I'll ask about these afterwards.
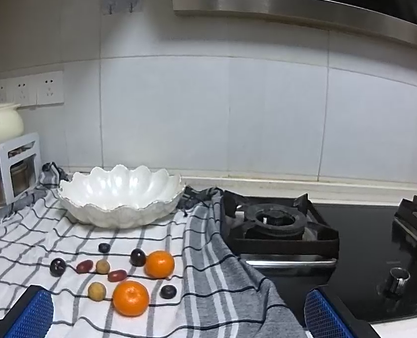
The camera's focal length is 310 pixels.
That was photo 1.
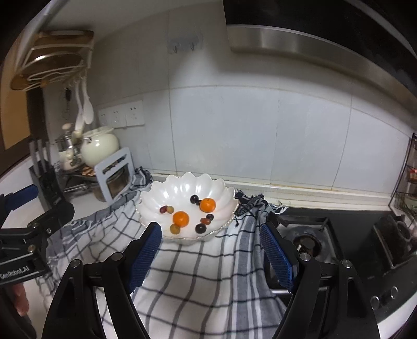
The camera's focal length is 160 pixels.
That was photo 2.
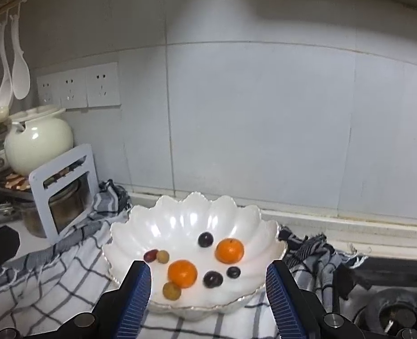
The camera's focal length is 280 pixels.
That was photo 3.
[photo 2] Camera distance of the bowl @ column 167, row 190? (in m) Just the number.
0.517
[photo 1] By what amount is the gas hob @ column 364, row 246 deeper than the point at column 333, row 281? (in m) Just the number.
0.114
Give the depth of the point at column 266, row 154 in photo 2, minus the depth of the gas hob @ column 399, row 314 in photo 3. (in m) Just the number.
0.222
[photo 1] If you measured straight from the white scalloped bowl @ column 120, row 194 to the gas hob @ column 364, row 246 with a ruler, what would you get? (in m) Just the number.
0.574
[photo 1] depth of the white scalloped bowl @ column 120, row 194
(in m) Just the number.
0.736
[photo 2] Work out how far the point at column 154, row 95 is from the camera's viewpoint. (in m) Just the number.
0.458
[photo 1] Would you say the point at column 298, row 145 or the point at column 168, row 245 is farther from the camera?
point at column 298, row 145
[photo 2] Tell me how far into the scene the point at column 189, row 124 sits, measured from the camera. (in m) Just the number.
0.489
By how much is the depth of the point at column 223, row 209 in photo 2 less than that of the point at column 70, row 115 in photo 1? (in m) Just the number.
0.303
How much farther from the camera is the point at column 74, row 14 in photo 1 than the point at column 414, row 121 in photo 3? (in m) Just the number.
0.299
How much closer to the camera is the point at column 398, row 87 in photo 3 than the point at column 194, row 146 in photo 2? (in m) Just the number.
0.143
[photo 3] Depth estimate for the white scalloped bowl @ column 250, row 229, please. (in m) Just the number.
0.492
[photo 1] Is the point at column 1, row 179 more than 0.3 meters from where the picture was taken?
Yes.
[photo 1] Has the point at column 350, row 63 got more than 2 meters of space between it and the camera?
No.
